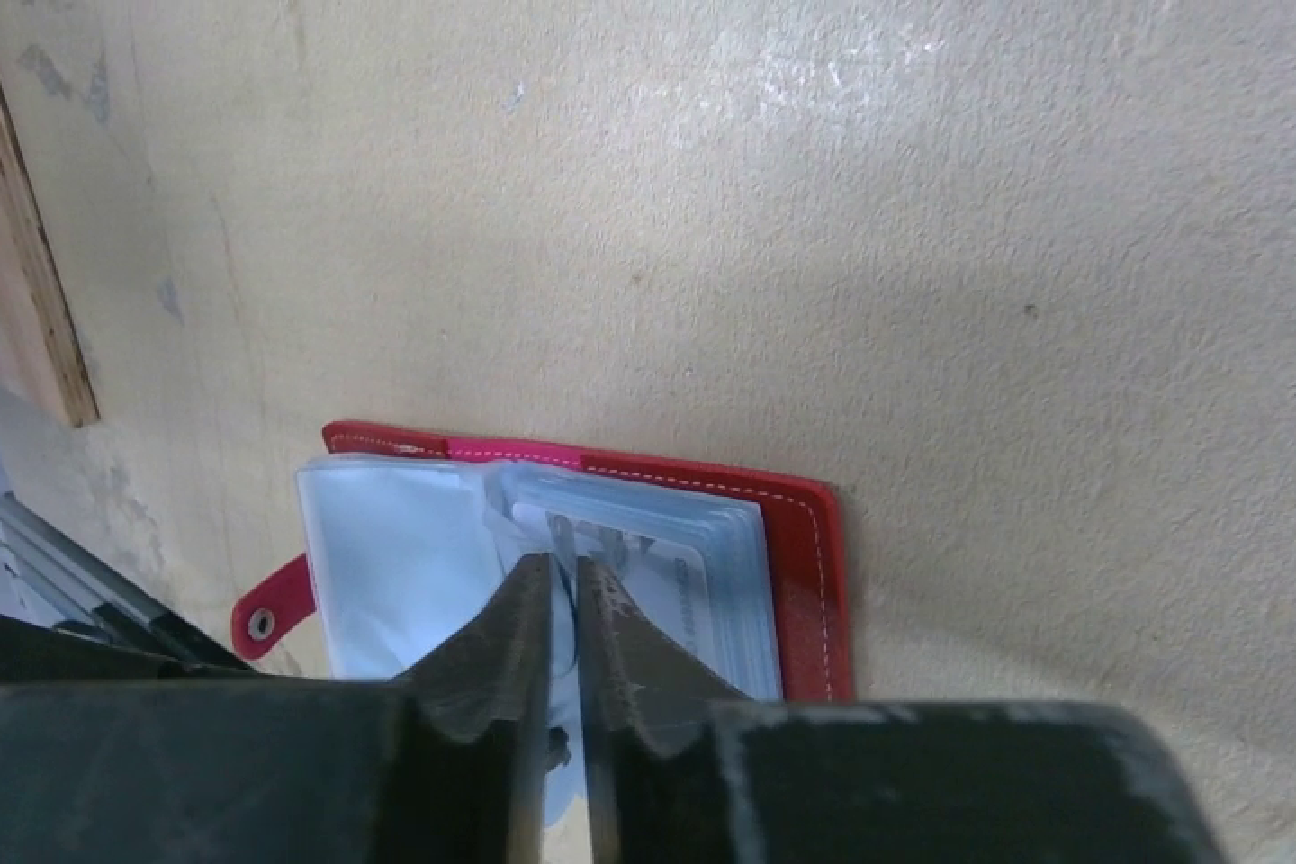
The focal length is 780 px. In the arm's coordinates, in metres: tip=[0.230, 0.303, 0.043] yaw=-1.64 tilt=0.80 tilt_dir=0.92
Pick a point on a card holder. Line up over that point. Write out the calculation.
Card holder: pixel (800, 517)
Going straight down, the gripper lands at: (636, 535)
Error right in the image: about 0.032 m
Error up in the image: about 0.013 m
Image right, in the arm's axes = (cos(yaw), sin(yaw)) = (cos(-1.64), sin(-1.64)) = (-0.069, -0.998)
Image up, in the arm's axes = (-sin(yaw), cos(yaw)) = (0.998, -0.069)
Move = error right * image right + error up * image up = 0.032 * (-0.069, -0.998) + 0.013 * (0.998, -0.069) = (0.011, -0.033) m
New position = tip + move = (0.230, 0.303) + (0.011, -0.033) = (0.241, 0.270) m
Length of the move = sqrt(0.011^2 + (-0.033)^2) = 0.035 m
Lined up already (within 0.02 m)? 0.035 >= 0.02, so no
